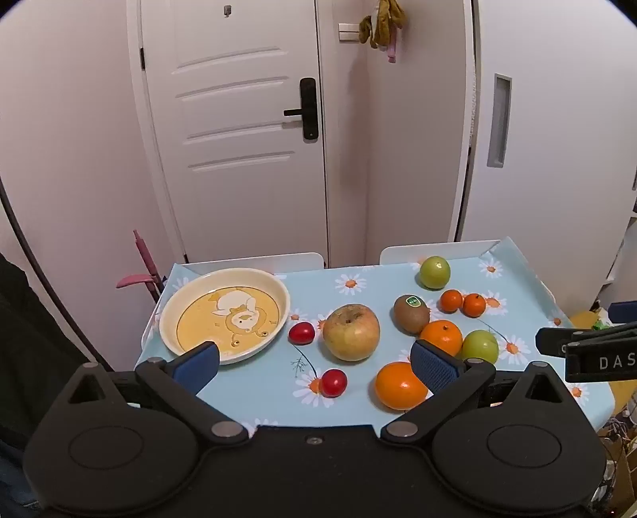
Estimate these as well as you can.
The yellowish apple at (350, 332) measures 0.071 m across.
Between the white door at (238, 132) and the yellowish apple at (350, 332), the one that lies farther from the camera is the white door.
The camera sees the kiwi at (411, 313) at a depth of 0.394 m.
